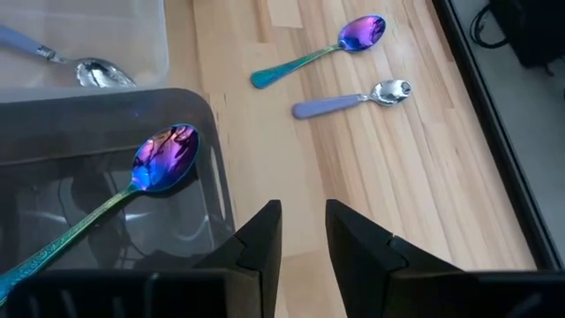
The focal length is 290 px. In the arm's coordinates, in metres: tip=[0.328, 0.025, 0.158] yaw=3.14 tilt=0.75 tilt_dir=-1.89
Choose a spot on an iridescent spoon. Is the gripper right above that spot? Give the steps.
Iridescent spoon: at (354, 37)
Going straight down, the gripper lands at: (238, 241)
Offset right in the picture ≈ 0.132 m
Offset up in the picture ≈ 0.253 m
Picture right, in the arm's axes = (cos(yaw), sin(yaw)) = (cos(3.14), sin(3.14)) = (-1.000, 0.002)
Picture up, in the arm's axes = (-sin(yaw), cos(yaw)) = (-0.002, -1.000)
Move = offset right * picture right + offset up * picture up = 0.132 * (-1.000, 0.002) + 0.253 * (-0.002, -1.000) = (-0.133, -0.253) m
New position = tip + move = (0.328, 0.025) + (-0.133, -0.253) = (0.195, -0.228) m
Distance to move = sqrt((-0.133)^2 + (-0.253)^2) = 0.286 m
Lined up (within 0.02 m)? 0.286 >= 0.02, so no
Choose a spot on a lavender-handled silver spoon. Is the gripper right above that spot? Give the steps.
Lavender-handled silver spoon: at (375, 95)
Going straight down, the gripper lands at: (238, 241)
Offset right in the picture ≈ 0.164 m
Offset up in the picture ≈ 0.182 m
Picture right, in the arm's axes = (cos(yaw), sin(yaw)) = (cos(3.14), sin(3.14)) = (-1.000, 0.002)
Picture up, in the arm's axes = (-sin(yaw), cos(yaw)) = (-0.002, -1.000)
Move = offset right * picture right + offset up * picture up = 0.164 * (-1.000, 0.002) + 0.182 * (-0.002, -1.000) = (-0.164, -0.182) m
New position = tip + move = (0.328, 0.025) + (-0.164, -0.182) = (0.164, -0.157) m
Distance to move = sqrt((-0.164)^2 + (-0.182)^2) = 0.245 m
Lined up (within 0.02 m)? 0.245 >= 0.02, so no
